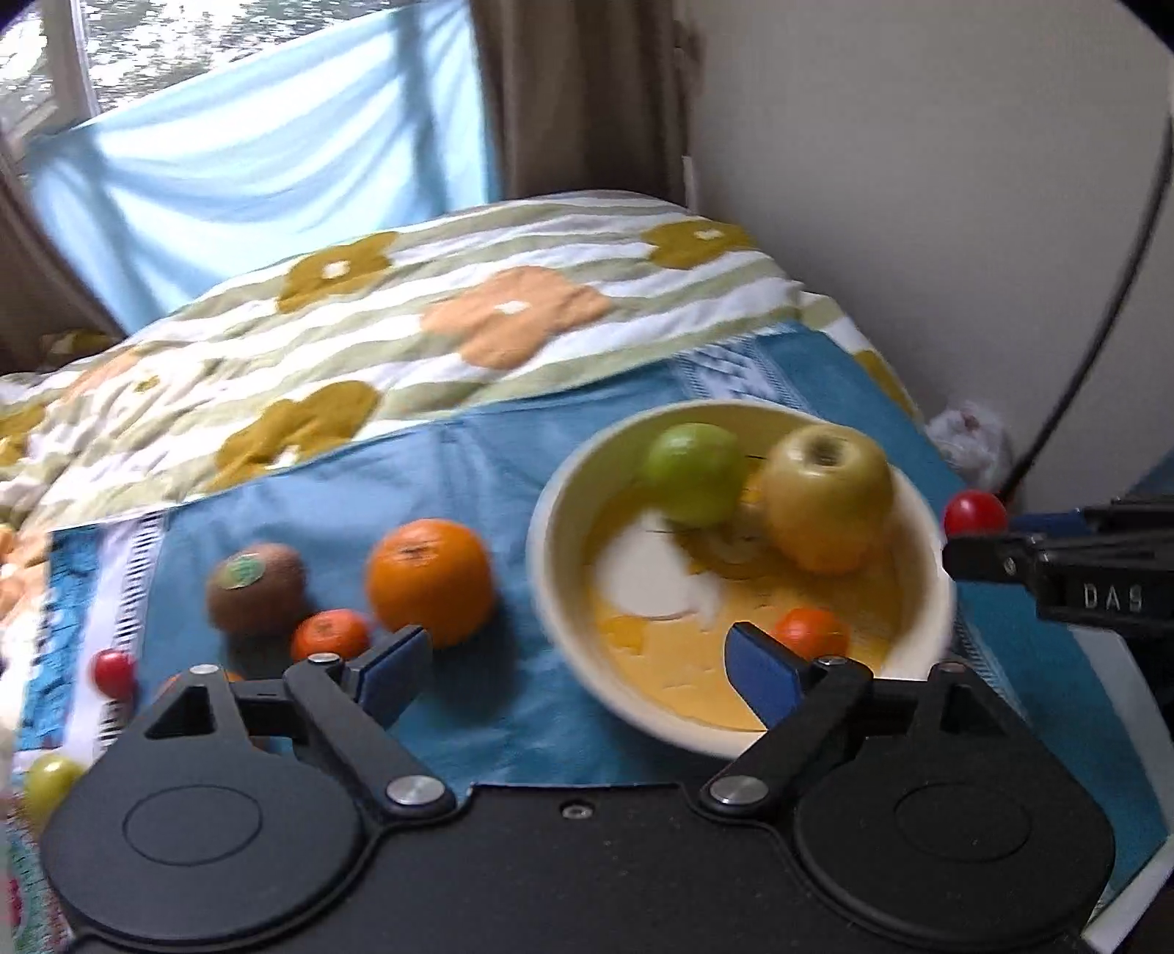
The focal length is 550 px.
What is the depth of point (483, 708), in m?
0.230
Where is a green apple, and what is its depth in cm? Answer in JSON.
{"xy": [825, 478], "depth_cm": 22.8}
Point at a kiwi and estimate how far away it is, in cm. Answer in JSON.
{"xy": [254, 591], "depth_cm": 24.2}
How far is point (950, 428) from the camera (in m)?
0.720
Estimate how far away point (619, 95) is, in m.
1.130
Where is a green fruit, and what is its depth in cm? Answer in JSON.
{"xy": [695, 468], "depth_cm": 25.8}
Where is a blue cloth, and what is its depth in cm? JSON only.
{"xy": [340, 133], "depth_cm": 111.3}
